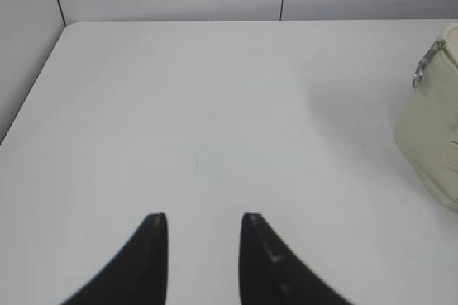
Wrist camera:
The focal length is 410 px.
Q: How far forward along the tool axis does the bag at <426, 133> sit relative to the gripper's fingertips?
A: Around 282 mm to go.
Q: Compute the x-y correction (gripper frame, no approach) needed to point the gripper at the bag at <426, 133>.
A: Go 227 mm to the right and 73 mm down.
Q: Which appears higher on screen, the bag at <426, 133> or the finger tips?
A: In the 2D image, the bag at <426, 133> appears higher than the finger tips.
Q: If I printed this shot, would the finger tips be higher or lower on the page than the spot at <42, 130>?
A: The finger tips are lower in the shot.
